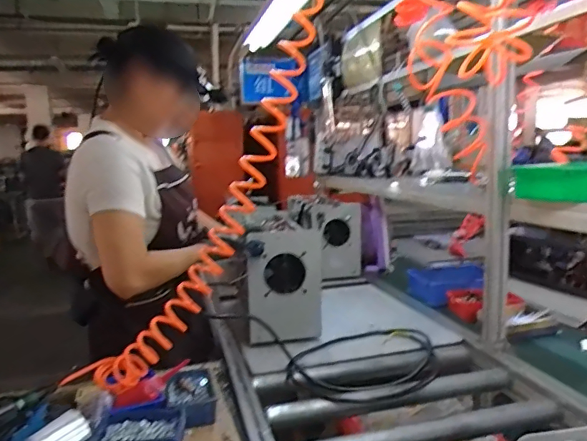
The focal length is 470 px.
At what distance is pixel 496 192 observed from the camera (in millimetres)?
1163

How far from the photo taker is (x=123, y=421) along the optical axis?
2.749 feet

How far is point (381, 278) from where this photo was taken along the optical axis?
2003 millimetres

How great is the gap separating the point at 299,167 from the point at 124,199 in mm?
1495

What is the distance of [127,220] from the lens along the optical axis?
3.387ft

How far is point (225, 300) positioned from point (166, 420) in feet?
3.026

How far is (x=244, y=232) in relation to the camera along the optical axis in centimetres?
120.6

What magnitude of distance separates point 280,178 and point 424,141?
0.761 meters

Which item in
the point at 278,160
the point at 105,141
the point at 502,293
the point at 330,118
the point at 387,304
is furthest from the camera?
the point at 278,160

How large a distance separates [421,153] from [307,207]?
23.06 inches

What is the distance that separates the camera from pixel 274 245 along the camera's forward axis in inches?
49.19

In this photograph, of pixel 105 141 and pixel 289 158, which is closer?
pixel 105 141

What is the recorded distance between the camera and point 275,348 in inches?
50.92

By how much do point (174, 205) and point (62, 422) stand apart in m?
0.518

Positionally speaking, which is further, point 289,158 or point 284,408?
point 289,158

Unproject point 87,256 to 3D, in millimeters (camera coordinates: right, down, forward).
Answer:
(-482, 84, 1110)

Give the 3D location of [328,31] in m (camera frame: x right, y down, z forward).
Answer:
(0.152, -0.821, 2.065)

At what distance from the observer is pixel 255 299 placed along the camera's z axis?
1.268m

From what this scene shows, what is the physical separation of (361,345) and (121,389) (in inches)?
24.79

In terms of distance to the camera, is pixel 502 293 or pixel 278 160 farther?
pixel 278 160

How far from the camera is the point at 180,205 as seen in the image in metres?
1.126

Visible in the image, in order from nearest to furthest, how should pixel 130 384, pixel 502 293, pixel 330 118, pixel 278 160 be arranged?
pixel 130 384 → pixel 502 293 → pixel 330 118 → pixel 278 160

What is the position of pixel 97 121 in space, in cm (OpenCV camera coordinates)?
(-45.7, -23.0, 110.4)
